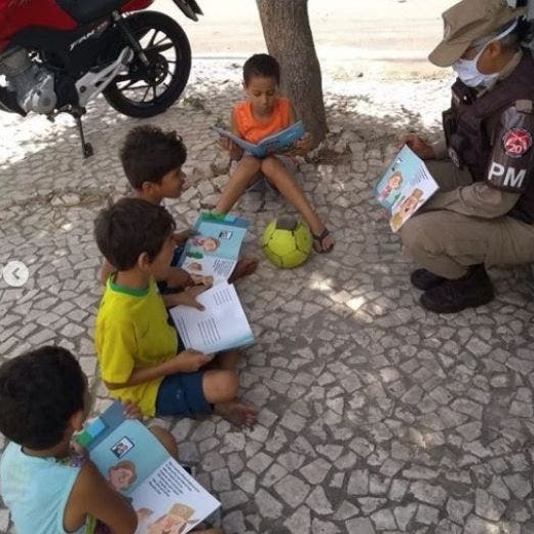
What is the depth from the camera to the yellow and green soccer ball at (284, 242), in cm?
356.1
